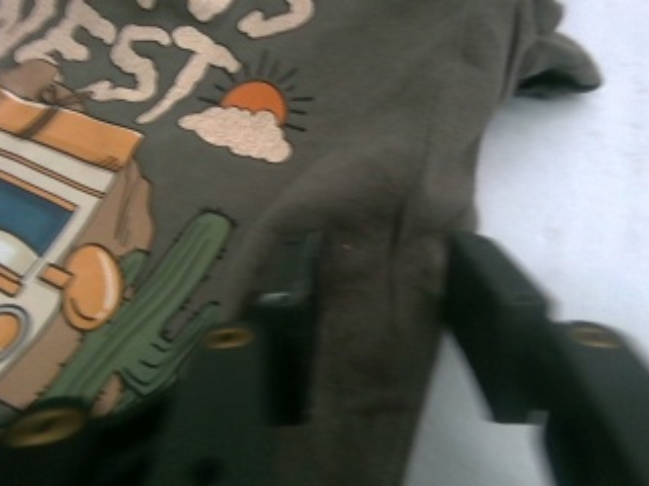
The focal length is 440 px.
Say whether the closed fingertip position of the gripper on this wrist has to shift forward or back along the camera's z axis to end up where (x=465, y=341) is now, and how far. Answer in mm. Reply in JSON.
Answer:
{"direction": "back", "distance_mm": 29}

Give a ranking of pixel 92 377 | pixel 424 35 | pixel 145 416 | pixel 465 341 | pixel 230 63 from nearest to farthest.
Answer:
pixel 145 416
pixel 465 341
pixel 92 377
pixel 424 35
pixel 230 63

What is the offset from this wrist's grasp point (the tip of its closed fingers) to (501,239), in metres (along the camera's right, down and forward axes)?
(0.034, -0.007, 0.004)

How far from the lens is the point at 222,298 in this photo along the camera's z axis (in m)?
0.101

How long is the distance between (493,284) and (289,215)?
0.161 ft

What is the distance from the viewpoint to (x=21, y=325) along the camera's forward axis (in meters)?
0.118

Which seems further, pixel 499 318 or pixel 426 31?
pixel 426 31

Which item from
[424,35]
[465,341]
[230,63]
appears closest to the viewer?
[465,341]

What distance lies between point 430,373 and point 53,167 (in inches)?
5.15

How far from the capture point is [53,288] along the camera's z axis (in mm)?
122

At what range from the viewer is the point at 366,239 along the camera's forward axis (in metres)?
0.100

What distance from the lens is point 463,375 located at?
0.289ft

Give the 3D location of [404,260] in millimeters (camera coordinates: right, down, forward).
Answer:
(18, 4, 98)

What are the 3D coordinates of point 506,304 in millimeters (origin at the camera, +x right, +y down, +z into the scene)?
(29, 10, 69)

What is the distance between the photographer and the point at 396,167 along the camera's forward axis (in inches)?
4.09

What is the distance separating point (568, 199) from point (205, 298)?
0.341ft

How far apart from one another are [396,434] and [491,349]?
0.082 ft

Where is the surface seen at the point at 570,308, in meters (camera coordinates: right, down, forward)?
(0.062, 0.017, 0.108)

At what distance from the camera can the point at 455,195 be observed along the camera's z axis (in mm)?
103

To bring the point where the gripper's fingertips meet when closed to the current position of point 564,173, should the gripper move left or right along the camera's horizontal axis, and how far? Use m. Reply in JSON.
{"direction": "right", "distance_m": 0.058}

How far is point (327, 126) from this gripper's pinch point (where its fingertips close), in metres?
0.044

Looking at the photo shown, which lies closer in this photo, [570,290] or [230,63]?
[570,290]

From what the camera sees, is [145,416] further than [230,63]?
No

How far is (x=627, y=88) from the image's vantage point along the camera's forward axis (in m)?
0.142

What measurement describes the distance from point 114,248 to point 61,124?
0.187ft

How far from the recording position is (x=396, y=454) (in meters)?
0.081

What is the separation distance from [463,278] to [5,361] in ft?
0.372
